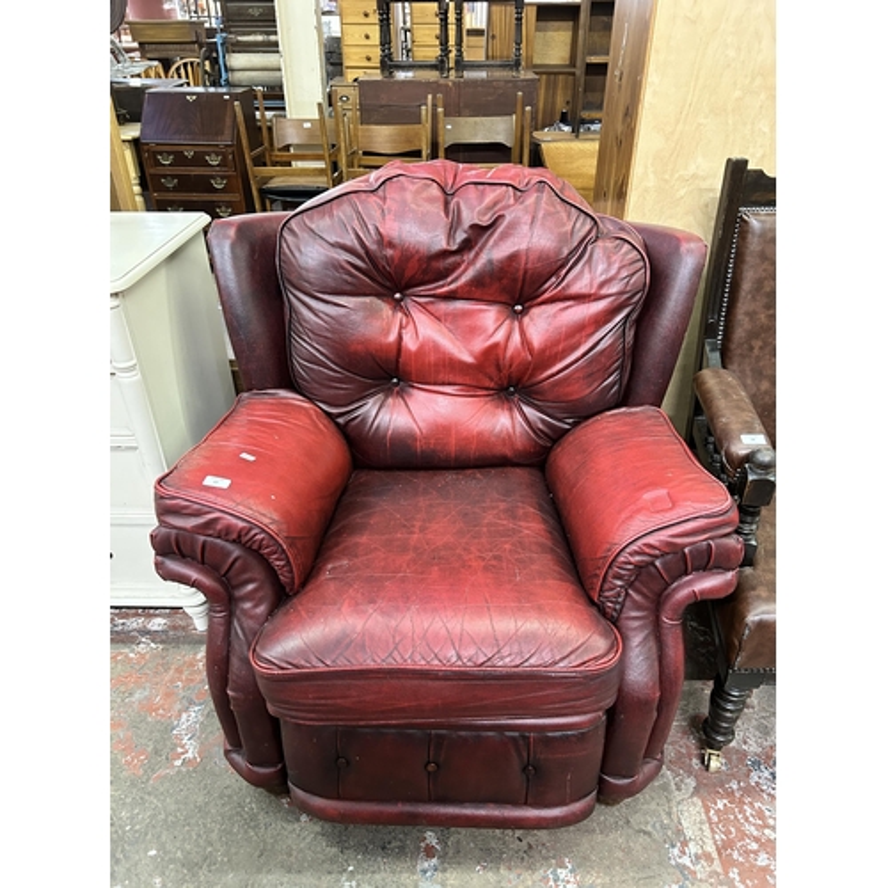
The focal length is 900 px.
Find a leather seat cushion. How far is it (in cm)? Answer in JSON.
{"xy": [441, 610], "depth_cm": 126.5}
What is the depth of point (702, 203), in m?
1.749
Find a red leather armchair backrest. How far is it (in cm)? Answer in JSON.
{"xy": [455, 309], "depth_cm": 158.2}
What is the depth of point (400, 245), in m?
1.528
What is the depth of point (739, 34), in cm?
157.8
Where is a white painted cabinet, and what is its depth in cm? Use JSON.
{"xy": [157, 384], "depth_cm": 164.2}
